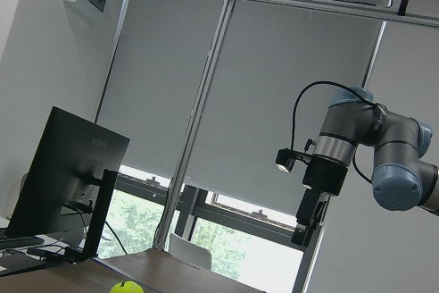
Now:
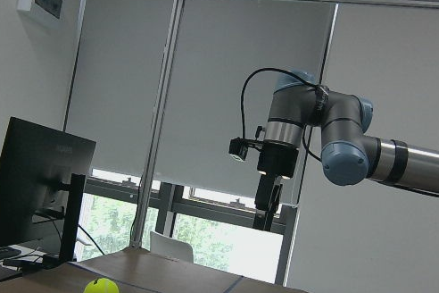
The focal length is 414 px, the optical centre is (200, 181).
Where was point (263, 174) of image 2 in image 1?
[308, 188]
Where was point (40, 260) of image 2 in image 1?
[62, 252]
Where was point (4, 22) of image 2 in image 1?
[50, 11]
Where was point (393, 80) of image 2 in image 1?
[436, 106]
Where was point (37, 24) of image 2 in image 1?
[81, 16]
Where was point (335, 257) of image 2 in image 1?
[357, 281]
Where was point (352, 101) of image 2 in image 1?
[410, 124]
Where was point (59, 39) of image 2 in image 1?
[100, 33]
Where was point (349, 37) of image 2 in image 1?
[394, 58]
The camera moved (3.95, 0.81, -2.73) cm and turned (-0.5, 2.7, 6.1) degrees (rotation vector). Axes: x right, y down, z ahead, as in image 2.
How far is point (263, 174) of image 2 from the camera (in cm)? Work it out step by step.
In image 1: (308, 188)
Lens distortion: small
Corrected for the turn = (308, 188) rotated by (0.5, -2.7, -6.1) degrees = (287, 174)
Shift in x = 287 - 263 = 24 px
Pixels from centre = 287 - 200 = 87 px
Depth = (focal length * move right - pixels from centre * move ahead) / shift = (414 * 3.95 - 87 * (-2.73)) / 24 = (1635.3 - (-237.51)) / 24 = 1872.81 / 24 = 78.0 cm
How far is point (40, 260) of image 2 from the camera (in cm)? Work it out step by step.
In image 1: (62, 252)
Lens distortion: small
Corrected for the turn = (62, 252) rotated by (0.5, -2.7, -6.1) degrees = (49, 265)
Shift in x = 49 - 40 = 9 px, too small to triangulate
Estimated depth ~ 138.3 cm
